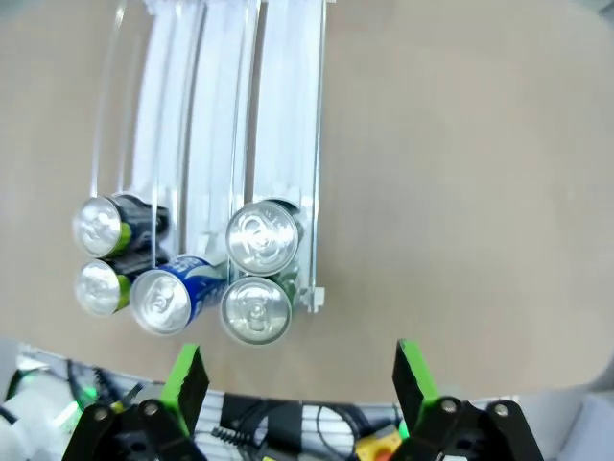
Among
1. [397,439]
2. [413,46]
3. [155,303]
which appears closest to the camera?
[155,303]

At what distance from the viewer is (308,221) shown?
371mm

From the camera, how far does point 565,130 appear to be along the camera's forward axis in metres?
0.355

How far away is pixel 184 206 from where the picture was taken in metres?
0.373

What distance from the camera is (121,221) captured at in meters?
0.262

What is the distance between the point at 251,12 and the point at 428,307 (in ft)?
1.329

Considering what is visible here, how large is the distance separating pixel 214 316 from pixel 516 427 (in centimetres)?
35.9

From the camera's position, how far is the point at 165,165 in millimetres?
371

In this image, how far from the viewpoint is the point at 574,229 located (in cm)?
36.5

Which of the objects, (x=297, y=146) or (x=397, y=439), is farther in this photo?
(x=397, y=439)

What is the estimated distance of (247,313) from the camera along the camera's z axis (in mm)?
240

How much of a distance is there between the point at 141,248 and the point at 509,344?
44.4cm

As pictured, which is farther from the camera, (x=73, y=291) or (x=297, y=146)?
(x=73, y=291)

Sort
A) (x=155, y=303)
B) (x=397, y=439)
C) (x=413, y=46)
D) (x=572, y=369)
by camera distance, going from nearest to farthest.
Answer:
(x=155, y=303) → (x=413, y=46) → (x=572, y=369) → (x=397, y=439)

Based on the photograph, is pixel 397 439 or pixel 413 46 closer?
pixel 413 46

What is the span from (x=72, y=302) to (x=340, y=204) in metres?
0.381

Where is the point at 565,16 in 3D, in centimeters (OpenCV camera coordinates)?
(38.6, -33.4, 33.9)

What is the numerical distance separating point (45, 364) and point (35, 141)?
473 mm

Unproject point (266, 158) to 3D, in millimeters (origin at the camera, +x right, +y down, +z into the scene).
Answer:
(-45, -87, 368)

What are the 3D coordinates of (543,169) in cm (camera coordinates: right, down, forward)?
(29.3, -8.8, 36.1)

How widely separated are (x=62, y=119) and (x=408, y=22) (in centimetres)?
47.1

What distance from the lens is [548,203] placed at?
364mm

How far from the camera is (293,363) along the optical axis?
39.2cm
